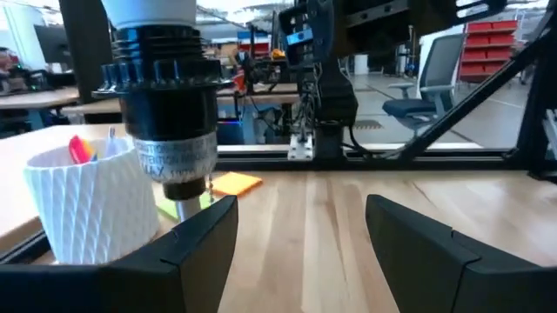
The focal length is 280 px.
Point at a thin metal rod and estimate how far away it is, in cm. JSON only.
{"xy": [188, 207], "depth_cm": 12.6}
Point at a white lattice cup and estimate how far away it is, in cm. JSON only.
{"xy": [93, 198], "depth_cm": 28.7}
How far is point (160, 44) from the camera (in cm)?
9.8
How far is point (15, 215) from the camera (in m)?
0.48
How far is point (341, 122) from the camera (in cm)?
52.6
